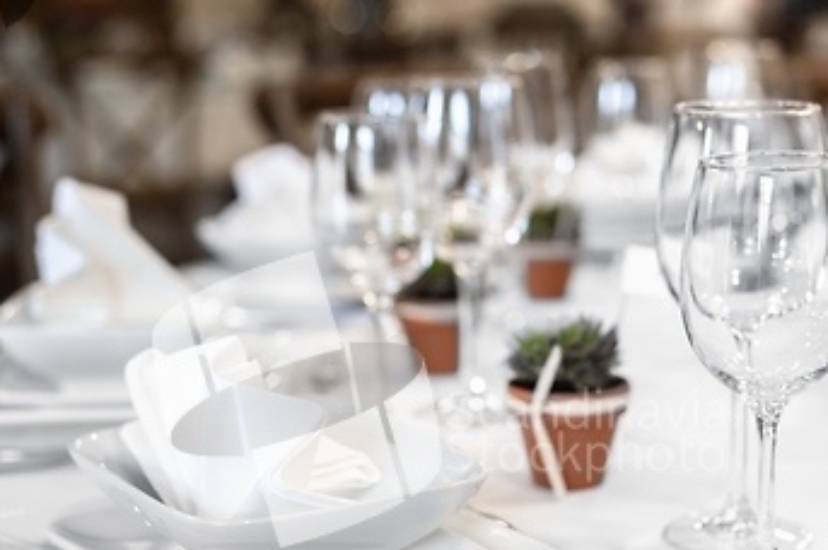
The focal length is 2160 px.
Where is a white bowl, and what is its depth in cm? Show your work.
Location: (259, 536)
Edge pixels: (80, 469), (438, 527)
Size in pixels = √((438 - 80)² + (527 - 469)²) = 363 px
Real size ≈ 16.0 cm
Distance from the camera = focal length × real size / size in pixels = 2160 × 16.0 / 363 = 95.2 cm
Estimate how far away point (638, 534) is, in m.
1.094
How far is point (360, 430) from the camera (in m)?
0.999
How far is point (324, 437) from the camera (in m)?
0.984
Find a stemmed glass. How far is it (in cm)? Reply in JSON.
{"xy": [768, 331], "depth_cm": 95.9}
